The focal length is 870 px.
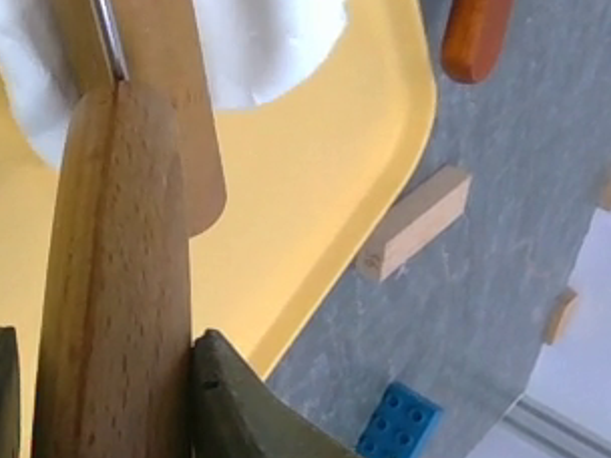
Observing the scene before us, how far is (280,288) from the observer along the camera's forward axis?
0.369 metres

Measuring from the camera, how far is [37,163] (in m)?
0.222

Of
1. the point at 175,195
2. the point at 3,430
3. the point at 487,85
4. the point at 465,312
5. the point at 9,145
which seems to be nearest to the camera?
the point at 3,430

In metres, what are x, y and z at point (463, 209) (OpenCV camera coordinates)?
(0.076, -0.009, 0.470)

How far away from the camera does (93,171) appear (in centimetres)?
15.2

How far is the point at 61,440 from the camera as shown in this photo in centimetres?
11.4

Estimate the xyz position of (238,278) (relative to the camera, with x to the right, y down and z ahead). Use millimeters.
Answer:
(-27, 19, 337)

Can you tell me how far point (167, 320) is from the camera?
13.5 centimetres

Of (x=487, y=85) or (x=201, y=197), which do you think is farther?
(x=487, y=85)

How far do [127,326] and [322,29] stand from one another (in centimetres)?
11.1

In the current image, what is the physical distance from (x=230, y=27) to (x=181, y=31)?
3.4cm

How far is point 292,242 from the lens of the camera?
1.178ft

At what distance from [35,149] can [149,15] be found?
4.6 centimetres

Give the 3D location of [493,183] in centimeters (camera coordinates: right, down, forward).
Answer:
(10.3, -2.6, 53.7)

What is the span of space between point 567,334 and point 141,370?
785mm

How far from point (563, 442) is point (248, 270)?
0.634 m

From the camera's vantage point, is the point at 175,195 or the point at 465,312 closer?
the point at 175,195

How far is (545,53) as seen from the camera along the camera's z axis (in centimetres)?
50.6

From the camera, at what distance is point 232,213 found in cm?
31.3

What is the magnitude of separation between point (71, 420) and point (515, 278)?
58.6 cm

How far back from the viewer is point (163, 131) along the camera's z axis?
0.548 feet

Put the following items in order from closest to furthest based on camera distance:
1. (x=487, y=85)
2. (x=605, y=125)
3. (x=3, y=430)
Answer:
(x=3, y=430), (x=487, y=85), (x=605, y=125)
